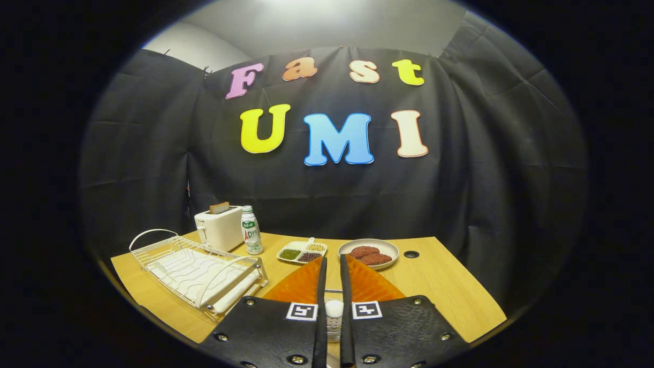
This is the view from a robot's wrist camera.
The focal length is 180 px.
(1) Please compare the spot at pixel column 238, row 175 and the spot at pixel column 249, row 249 and say which is nearer to the camera.
(A) the spot at pixel column 249, row 249
(B) the spot at pixel column 238, row 175
Solution: (A) the spot at pixel column 249, row 249
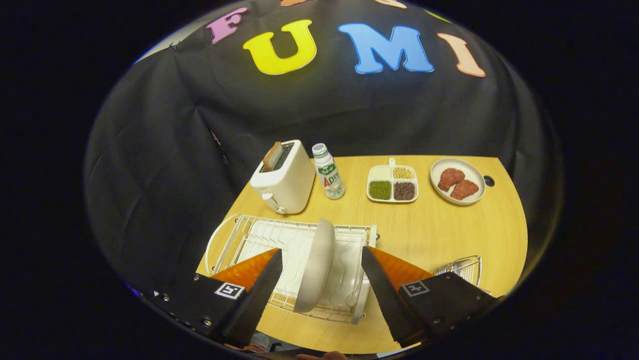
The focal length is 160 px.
(2) Please compare the spot at pixel column 446, row 267 and the spot at pixel column 404, row 289 and say which is nearer to the camera.
(A) the spot at pixel column 404, row 289
(B) the spot at pixel column 446, row 267
Solution: (A) the spot at pixel column 404, row 289
